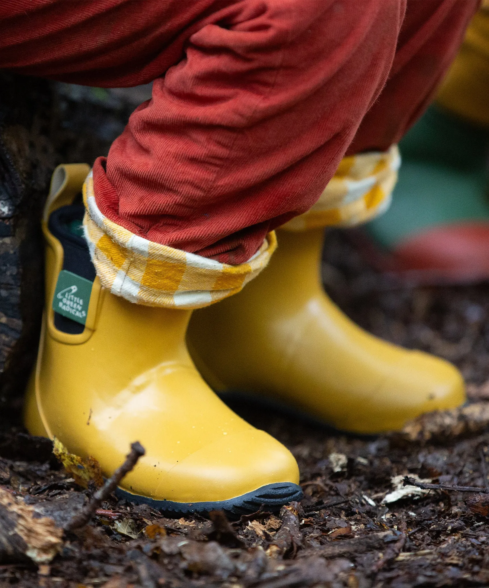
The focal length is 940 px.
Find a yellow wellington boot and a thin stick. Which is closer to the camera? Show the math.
Yellow wellington boot: pixel (140, 388), depth ≈ 56.9 cm
Thin stick: pixel (106, 489), depth ≈ 46.5 cm
Comparison: 46.5 < 56.9
Answer: thin stick
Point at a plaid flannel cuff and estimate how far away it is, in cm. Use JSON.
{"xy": [161, 266], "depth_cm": 50.5}
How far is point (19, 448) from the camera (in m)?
0.580
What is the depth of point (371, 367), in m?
0.714
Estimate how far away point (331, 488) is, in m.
0.576
